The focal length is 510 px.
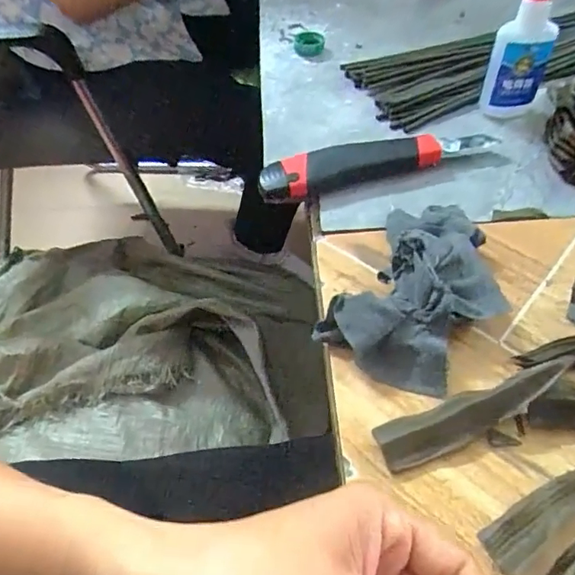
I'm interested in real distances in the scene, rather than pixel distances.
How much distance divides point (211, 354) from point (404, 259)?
2.017 ft

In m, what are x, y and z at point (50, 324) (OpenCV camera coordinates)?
(-0.421, 0.066, 0.911)

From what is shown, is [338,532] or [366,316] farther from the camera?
[366,316]

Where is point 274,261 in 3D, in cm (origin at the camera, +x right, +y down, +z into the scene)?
(-2.9, -5.7, 110.7)

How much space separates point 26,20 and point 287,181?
58.7cm

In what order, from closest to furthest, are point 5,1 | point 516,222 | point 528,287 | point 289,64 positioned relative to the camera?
point 528,287 < point 516,222 < point 289,64 < point 5,1

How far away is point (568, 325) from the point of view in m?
0.306

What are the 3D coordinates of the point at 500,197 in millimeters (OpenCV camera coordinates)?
(157, -66, 378)

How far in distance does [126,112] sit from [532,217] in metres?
0.690

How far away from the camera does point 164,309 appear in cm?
86.3

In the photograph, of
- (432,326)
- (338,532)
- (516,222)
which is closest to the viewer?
(338,532)

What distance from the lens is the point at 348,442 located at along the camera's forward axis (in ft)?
0.884

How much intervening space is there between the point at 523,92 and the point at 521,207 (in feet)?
0.371

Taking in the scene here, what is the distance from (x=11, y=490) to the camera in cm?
21.5

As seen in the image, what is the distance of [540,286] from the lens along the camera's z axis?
324 mm

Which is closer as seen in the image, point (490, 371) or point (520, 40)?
point (490, 371)

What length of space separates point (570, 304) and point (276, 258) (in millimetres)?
821

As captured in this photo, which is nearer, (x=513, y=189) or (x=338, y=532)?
(x=338, y=532)

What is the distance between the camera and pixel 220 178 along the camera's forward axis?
4.476 feet

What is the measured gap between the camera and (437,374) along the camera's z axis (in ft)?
0.925

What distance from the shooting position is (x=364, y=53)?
0.511 meters

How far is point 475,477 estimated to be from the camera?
0.254 metres

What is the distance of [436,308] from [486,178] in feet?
0.529
